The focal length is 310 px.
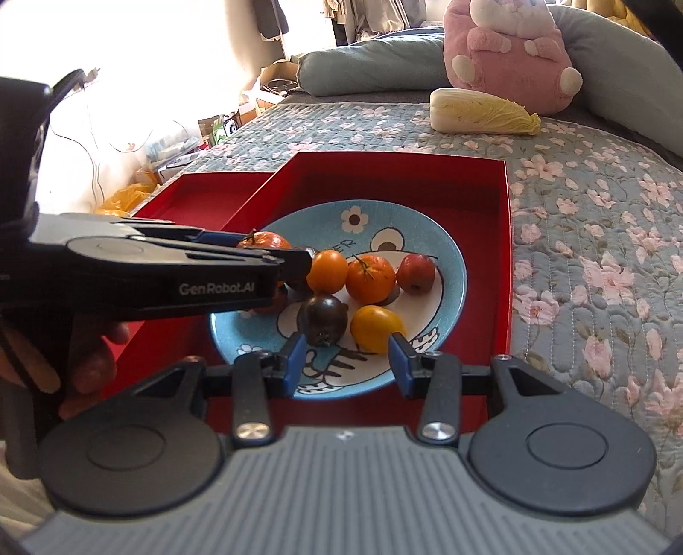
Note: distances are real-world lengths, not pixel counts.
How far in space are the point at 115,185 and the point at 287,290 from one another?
4.652ft

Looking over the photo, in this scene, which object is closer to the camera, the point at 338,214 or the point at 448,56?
the point at 338,214

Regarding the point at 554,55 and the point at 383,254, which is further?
the point at 554,55

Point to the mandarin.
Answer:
(265,241)

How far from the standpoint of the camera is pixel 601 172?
0.345 metres

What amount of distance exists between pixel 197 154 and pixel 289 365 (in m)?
1.355

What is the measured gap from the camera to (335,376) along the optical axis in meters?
0.206

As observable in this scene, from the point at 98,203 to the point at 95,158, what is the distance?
0.677ft

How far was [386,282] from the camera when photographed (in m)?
0.235

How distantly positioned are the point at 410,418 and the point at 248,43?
2.395 m

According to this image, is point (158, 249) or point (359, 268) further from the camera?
point (359, 268)

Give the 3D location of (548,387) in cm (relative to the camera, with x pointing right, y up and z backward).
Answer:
(5.2, -3.2, -6.6)

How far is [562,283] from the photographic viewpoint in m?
0.234

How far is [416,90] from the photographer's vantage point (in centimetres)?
73.3

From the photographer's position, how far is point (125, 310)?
8.0 cm

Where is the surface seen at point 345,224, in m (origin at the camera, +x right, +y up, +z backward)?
(-0.001, 0.038, -0.314)

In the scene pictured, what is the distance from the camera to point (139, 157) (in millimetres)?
1158

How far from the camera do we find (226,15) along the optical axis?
4.898ft
